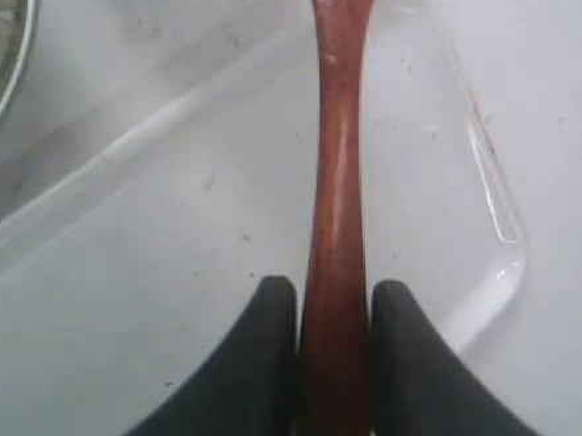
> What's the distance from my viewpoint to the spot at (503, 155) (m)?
0.344 metres.
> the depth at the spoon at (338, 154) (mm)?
Close to 107 millimetres.
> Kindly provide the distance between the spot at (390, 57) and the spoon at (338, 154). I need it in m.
I get 0.201 metres.
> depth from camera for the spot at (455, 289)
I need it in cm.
33.7 centimetres.
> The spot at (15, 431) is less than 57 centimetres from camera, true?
yes
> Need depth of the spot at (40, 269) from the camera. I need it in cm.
Close to 23.4 centimetres.
